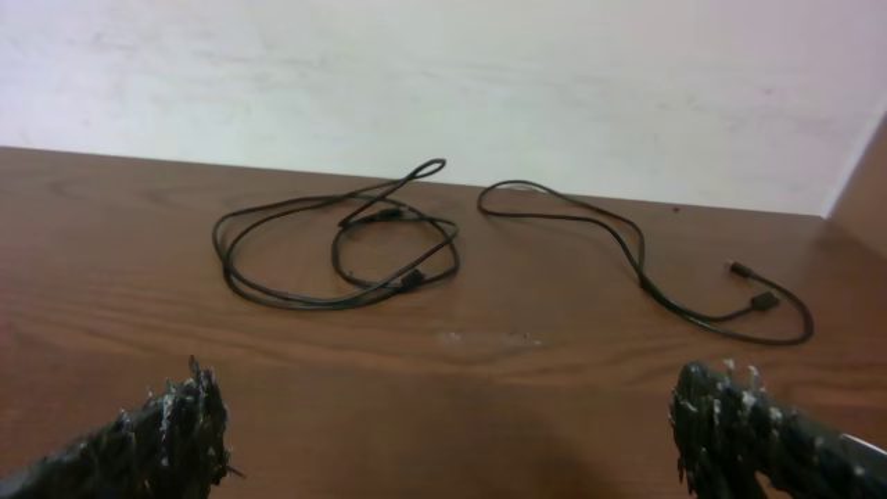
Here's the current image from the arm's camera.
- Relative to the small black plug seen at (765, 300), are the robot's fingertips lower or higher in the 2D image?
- Lower.
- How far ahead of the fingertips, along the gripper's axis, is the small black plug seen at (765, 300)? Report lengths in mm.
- 278 millimeters.
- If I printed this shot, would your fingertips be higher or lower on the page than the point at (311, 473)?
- Higher.
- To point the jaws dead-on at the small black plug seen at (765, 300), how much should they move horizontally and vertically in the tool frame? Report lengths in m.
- Right: 0.294 meters, then down: 0.140 meters.
